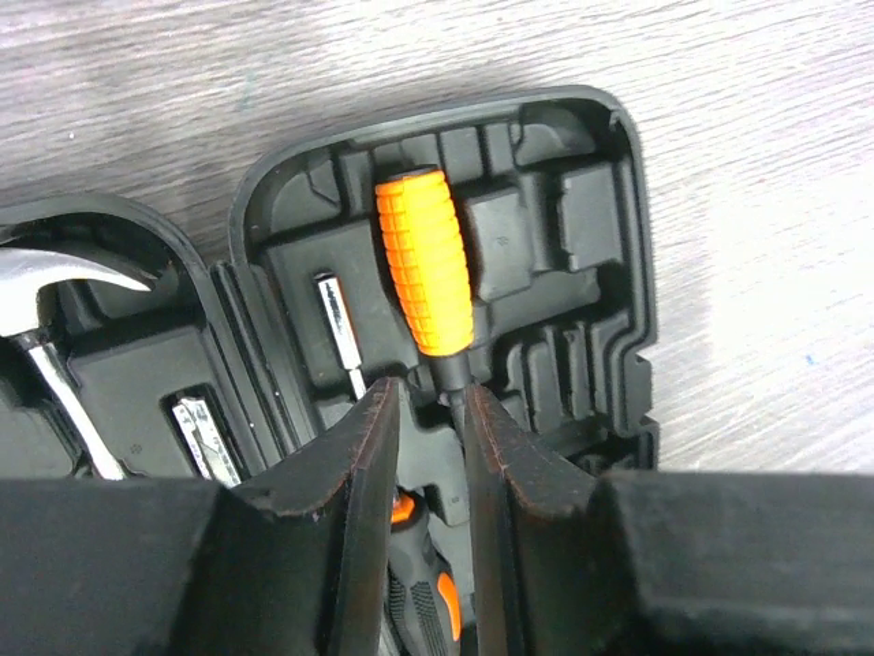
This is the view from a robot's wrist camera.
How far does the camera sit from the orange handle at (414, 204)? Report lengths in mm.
Around 171 millimeters
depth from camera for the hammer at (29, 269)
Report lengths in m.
Around 0.146 meters
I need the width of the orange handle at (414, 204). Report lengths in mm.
Around 25 millimeters
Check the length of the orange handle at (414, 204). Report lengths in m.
Around 0.064 meters
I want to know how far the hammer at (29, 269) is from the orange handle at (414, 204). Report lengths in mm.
Around 111 millimeters
